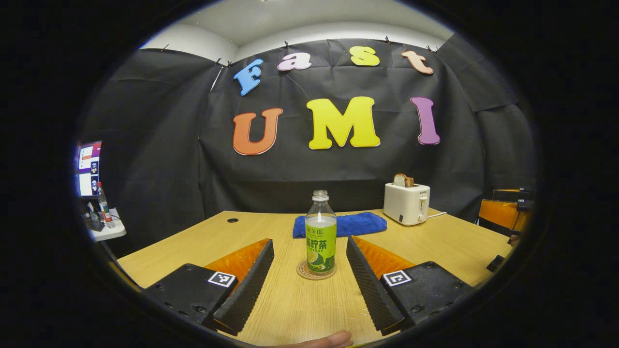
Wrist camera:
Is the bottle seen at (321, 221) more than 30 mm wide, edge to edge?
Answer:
Yes.
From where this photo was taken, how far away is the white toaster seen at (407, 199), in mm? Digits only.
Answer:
436
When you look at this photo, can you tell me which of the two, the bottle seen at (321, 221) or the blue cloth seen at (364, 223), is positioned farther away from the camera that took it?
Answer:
blue cloth
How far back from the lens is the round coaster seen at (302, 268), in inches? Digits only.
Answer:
10.6
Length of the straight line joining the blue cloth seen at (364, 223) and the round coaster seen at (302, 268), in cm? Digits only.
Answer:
28.9
